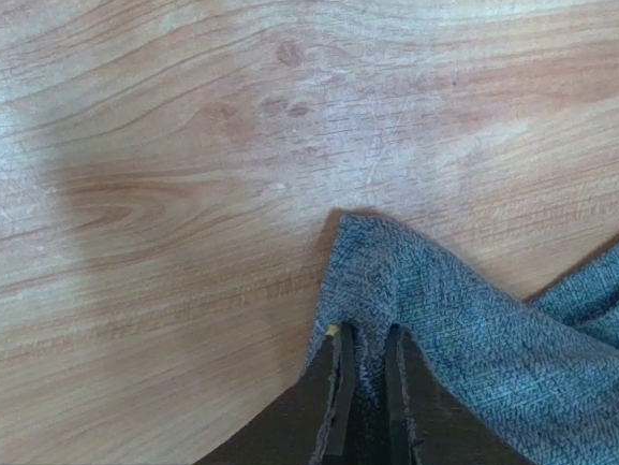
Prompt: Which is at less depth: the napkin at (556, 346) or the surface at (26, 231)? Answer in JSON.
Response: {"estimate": "surface at (26, 231)"}

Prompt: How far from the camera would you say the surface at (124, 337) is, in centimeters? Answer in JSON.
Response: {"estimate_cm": 15.3}

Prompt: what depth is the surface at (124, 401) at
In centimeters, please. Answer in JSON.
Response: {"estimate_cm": 15.7}

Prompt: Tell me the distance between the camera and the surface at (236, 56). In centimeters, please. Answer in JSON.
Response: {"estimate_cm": 14.1}

